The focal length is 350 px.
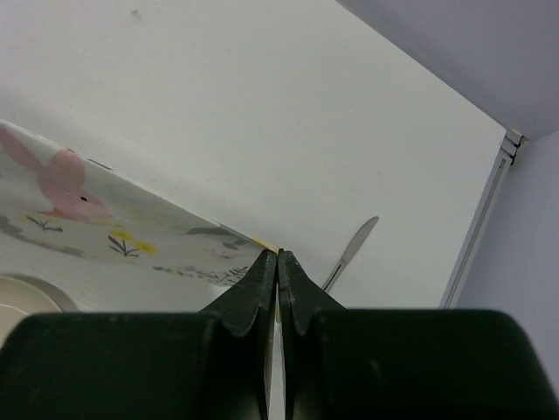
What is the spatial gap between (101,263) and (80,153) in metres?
0.142

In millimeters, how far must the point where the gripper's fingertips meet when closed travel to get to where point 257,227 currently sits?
317

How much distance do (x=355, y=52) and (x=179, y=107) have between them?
0.315m

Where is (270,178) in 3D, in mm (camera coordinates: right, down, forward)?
(-8, -42, 487)

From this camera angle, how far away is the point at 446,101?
60.9cm

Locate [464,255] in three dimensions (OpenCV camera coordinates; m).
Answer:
(0.302, 0.075, 0.550)

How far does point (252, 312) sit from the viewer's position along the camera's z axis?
7.9 cm

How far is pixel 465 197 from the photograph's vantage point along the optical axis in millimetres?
569

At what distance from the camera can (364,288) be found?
0.484 m

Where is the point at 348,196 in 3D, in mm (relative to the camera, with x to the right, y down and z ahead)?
(107, -18, 512)

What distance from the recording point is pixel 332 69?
561 millimetres

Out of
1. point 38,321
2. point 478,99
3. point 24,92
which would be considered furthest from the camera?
point 478,99

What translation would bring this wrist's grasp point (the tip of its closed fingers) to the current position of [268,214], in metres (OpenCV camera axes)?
(-0.011, -0.012, 0.324)

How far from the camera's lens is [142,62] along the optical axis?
47.9 centimetres

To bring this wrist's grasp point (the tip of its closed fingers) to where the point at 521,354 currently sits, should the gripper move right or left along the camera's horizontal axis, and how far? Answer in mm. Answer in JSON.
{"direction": "right", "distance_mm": 22}

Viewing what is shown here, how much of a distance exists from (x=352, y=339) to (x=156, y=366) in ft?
0.058

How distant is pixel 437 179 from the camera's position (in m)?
0.562

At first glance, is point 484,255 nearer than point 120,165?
No

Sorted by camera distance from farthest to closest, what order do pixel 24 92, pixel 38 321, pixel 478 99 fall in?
pixel 478 99 > pixel 24 92 > pixel 38 321

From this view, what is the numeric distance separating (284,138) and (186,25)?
0.737ft

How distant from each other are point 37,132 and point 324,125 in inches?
15.28

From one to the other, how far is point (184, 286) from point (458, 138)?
513mm

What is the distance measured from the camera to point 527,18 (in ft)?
1.641

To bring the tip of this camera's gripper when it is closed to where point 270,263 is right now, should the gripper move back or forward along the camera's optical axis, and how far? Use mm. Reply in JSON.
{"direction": "back", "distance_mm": 27}

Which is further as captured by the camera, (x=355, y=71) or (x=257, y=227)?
(x=355, y=71)

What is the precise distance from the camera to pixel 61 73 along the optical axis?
447 mm
